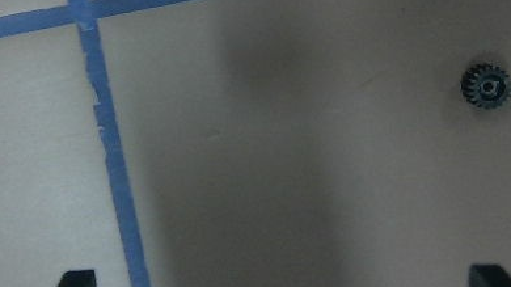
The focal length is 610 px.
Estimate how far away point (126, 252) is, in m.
0.311
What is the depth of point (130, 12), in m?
0.297
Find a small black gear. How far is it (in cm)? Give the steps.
Position in the image: (485, 83)
Edges: (469, 69), (503, 103)
Apparent size = sqrt((503 - 469)**2 + (103 - 69)**2) = 48 px
Actual size ~ 2.4 cm
Depth = focal length * actual size / apparent size = 610 * 2.4 / 48 = 30.5 cm
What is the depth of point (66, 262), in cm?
31.1
